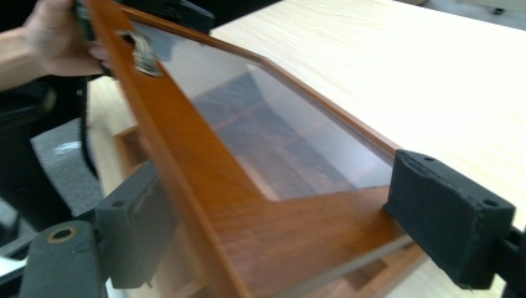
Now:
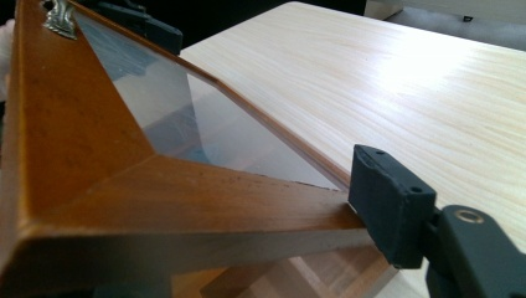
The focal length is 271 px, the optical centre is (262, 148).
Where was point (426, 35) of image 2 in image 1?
[467, 23]
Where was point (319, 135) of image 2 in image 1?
[360, 116]
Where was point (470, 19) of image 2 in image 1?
[501, 11]
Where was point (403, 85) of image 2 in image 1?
[444, 71]
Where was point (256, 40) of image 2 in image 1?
[290, 22]
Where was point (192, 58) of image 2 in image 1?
[227, 38]
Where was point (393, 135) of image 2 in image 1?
[435, 120]
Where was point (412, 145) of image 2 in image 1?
[455, 130]
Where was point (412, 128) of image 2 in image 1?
[454, 113]
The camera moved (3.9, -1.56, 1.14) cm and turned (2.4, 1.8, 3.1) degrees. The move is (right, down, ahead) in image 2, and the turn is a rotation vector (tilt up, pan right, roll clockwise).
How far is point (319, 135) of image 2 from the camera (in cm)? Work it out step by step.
Match in image 1: (360, 116)
Lens distortion: small
With the camera's turn undone = (360, 116) rotated by (-2.4, -1.8, -3.1) degrees = (349, 123)
Shift in x = 349 - 319 = 30 px
Pixels from centre = 349 - 262 = 87 px
Depth = (focal length · move right - pixels from centre · move ahead) / shift = (271 · 3.9 - 87 · 1.14) / 30 = (1056.9 - 99.18) / 30 = 957.72 / 30 = 31.9 cm
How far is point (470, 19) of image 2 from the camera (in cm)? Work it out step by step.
Match in image 1: (501, 11)
Lens distortion: small
With the camera's turn undone = (501, 11) rotated by (-2.4, -1.8, -3.1) degrees = (475, 16)
Shift in x = 475 - 470 = 5 px, too small to triangulate
Depth ≈ 185.1 cm
